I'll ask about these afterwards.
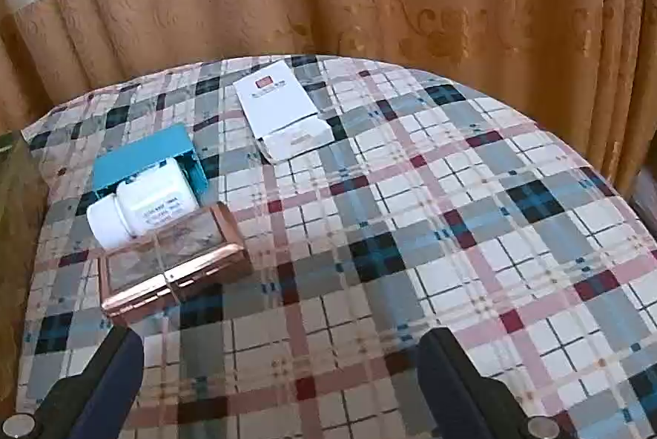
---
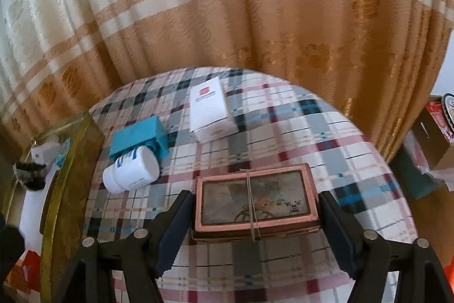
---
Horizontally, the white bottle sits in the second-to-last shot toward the left.
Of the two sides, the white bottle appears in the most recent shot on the left.
